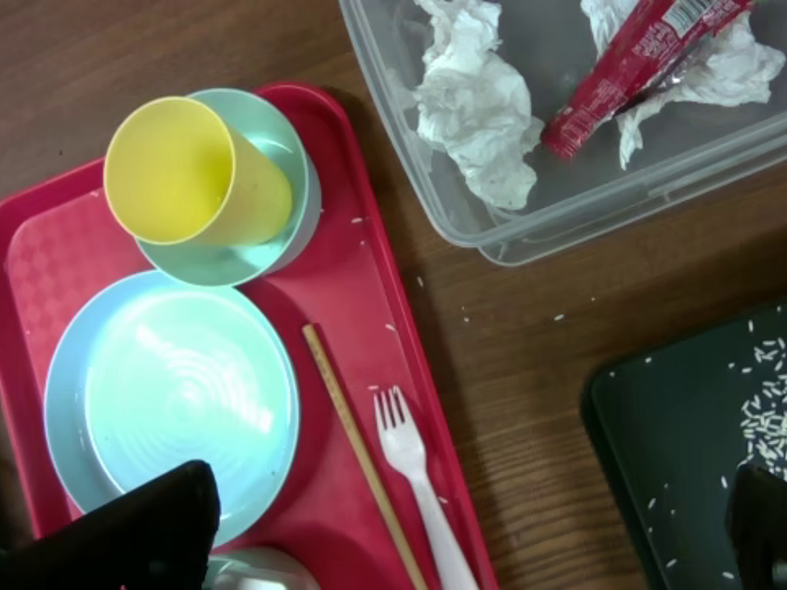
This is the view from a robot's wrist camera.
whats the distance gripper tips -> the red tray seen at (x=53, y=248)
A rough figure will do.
42 centimeters
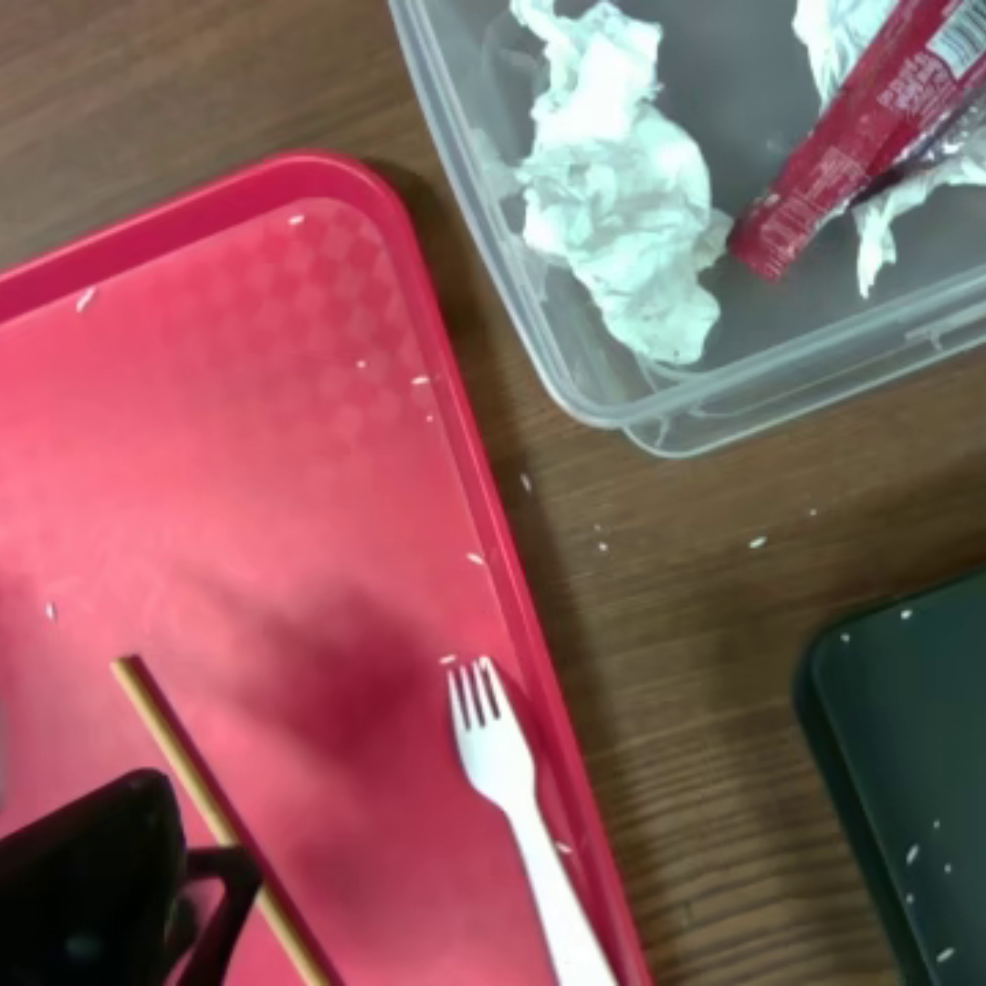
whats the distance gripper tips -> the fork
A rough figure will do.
25 centimeters
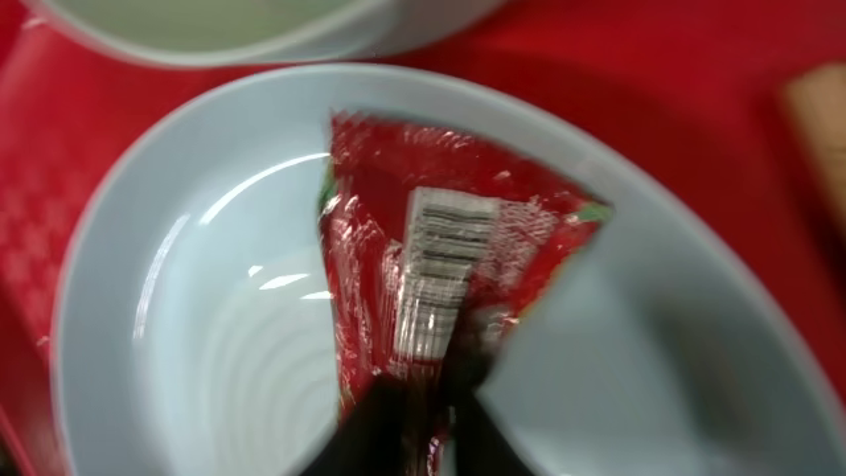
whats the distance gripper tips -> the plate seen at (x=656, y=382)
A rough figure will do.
5 centimeters
